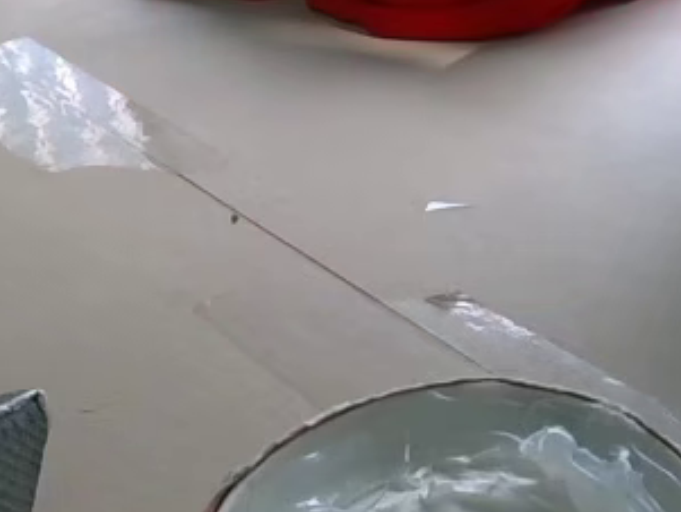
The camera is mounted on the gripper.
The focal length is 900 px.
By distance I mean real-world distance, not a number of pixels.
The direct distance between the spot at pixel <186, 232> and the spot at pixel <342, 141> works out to 7.8 centimeters.
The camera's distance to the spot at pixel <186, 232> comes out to 29.5 centimeters.
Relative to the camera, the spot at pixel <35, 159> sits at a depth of 34.9 centimeters.
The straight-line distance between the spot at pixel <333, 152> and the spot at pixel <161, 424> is 14.7 centimeters.
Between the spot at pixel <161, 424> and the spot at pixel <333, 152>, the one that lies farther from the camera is the spot at pixel <333, 152>.
